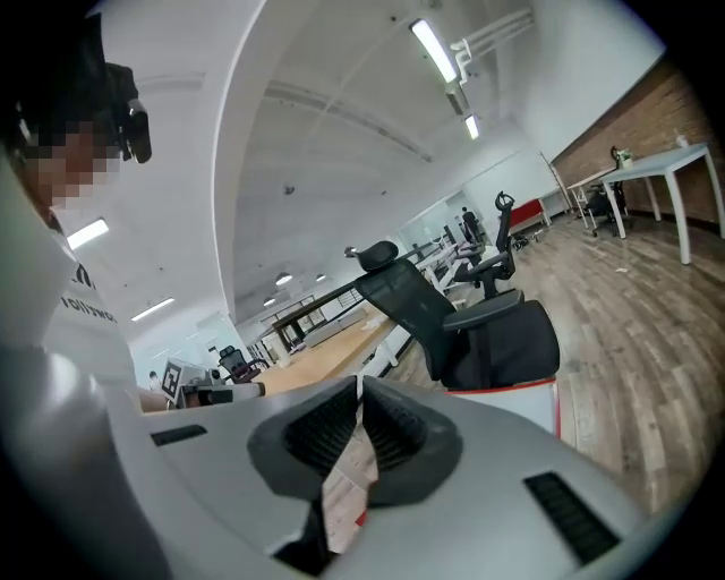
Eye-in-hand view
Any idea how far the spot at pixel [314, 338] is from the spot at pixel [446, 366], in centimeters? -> about 74.7 cm
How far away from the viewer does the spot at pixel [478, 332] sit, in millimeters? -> about 433 mm
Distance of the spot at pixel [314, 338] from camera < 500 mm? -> no
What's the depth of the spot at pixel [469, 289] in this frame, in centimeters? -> about 267.0 cm
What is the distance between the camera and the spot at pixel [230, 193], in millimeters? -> about 1107 mm
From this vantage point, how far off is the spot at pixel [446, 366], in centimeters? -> about 71.3 cm
